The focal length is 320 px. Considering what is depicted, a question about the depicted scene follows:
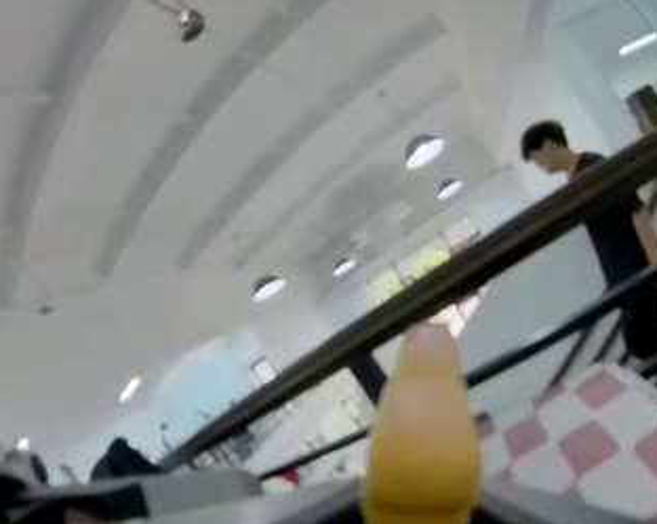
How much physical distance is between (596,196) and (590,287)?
1513mm

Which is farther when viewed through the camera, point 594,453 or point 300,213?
point 300,213

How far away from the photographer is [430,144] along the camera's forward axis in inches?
142.34

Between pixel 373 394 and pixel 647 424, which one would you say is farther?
pixel 373 394

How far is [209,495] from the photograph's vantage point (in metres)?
0.117

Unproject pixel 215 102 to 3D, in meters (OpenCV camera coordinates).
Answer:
(-1.178, -1.633, 3.222)

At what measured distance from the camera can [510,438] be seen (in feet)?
1.199

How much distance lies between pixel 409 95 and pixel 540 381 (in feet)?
14.221

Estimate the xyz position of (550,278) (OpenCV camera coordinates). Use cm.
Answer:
(131.8, 5.6, 160.2)

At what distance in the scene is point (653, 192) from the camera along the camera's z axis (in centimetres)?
125.6

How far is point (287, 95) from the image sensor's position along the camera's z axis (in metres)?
3.718

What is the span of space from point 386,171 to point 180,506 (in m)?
6.239

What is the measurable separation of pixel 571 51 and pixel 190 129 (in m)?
3.796

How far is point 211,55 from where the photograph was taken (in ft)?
9.301

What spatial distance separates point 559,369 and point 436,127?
193.81 inches

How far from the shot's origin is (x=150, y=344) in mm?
4856

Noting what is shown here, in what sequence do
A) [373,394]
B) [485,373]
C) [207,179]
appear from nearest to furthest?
[485,373] → [373,394] → [207,179]

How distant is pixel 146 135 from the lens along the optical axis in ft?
10.449

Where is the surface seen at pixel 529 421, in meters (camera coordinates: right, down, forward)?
(0.297, 0.236, 0.369)

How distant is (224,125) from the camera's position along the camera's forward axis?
3609 millimetres

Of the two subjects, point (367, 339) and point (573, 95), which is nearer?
point (367, 339)

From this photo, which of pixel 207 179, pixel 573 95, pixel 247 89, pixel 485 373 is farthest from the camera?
pixel 207 179

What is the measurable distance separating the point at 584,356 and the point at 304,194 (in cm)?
487.4
